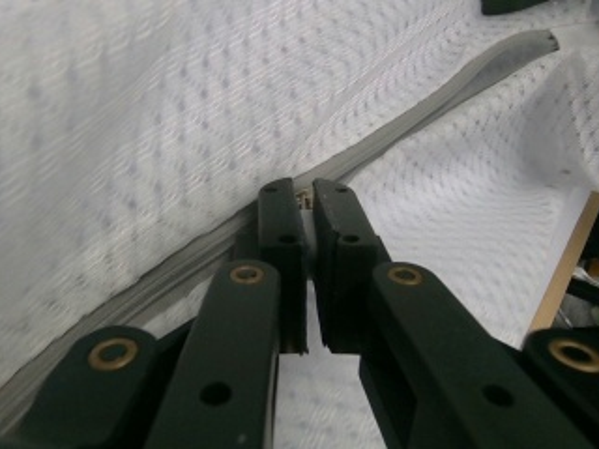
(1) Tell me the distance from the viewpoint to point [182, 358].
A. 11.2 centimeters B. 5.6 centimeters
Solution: B. 5.6 centimeters
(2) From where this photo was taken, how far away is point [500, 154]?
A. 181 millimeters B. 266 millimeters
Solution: A. 181 millimeters
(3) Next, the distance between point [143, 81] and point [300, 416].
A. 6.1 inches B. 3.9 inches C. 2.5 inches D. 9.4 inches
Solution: B. 3.9 inches
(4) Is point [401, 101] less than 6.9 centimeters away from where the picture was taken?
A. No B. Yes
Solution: A. No
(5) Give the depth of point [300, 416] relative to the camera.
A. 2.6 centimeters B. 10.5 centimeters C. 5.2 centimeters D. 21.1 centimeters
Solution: B. 10.5 centimeters
